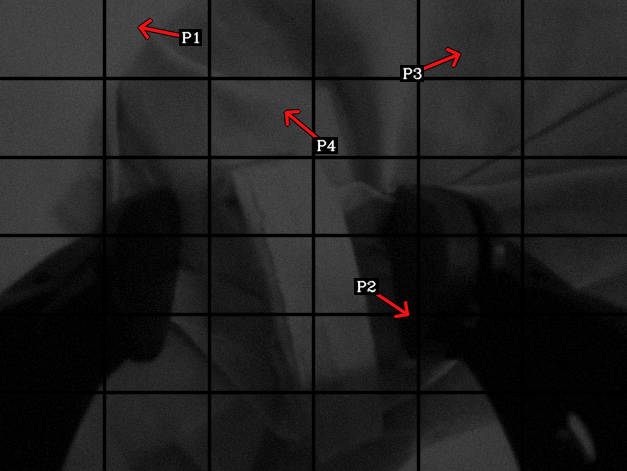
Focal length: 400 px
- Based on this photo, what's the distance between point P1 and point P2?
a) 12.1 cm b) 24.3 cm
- a
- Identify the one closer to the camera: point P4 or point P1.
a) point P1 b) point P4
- b
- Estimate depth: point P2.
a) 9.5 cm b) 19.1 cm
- a
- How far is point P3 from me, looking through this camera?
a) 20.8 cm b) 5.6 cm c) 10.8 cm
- c
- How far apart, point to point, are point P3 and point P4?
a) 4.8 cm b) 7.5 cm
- a
